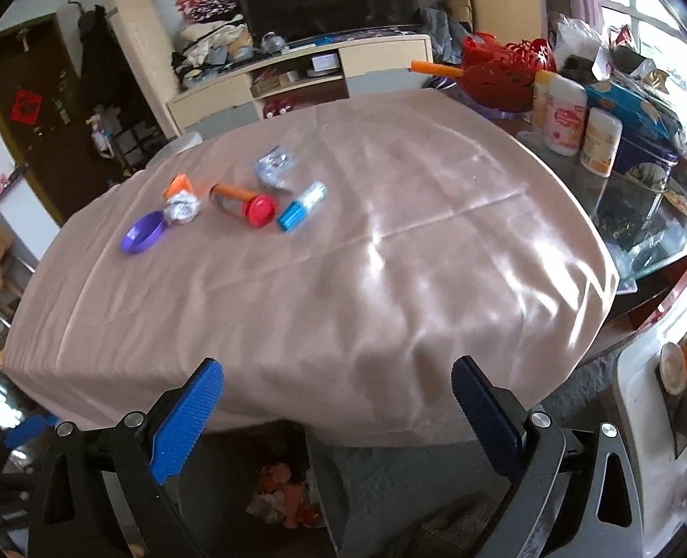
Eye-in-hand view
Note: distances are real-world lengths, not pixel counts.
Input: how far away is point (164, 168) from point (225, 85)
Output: 43.7 inches
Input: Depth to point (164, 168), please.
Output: 18.7 inches
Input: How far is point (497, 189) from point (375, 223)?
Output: 5.1 inches
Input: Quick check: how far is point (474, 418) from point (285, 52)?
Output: 67.3 inches
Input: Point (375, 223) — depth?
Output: 9.3 inches
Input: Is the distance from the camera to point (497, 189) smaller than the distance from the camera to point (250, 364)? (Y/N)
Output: N
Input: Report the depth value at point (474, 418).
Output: 3.3 inches
